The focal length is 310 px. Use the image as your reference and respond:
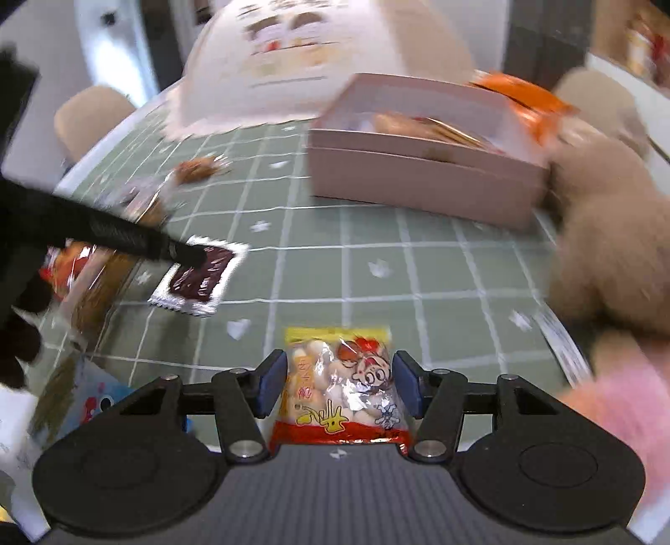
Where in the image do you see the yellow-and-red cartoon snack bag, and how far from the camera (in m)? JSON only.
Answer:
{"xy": [341, 389], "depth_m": 0.124}

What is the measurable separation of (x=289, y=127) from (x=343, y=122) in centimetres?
9.5

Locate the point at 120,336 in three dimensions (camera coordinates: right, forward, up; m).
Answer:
(-0.161, 0.188, -0.040)

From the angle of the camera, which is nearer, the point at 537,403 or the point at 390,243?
the point at 537,403

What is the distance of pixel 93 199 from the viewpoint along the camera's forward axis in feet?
1.048

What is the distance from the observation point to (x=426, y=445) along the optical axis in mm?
56

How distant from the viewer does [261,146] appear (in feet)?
1.119

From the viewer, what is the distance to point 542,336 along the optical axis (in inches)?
6.80

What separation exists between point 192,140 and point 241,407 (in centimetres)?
43.2

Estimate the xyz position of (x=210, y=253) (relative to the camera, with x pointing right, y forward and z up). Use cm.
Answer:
(-10.1, 23.3, 2.3)

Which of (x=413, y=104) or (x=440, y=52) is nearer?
(x=413, y=104)

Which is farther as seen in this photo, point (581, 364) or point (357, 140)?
point (357, 140)

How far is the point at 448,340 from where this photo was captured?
0.584ft

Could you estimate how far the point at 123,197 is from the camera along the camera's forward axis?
0.307 meters

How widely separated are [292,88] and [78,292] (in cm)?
36.9

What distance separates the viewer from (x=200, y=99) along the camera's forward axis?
0.390 m

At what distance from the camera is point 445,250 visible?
0.733ft

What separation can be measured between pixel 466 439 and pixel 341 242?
16.0 cm
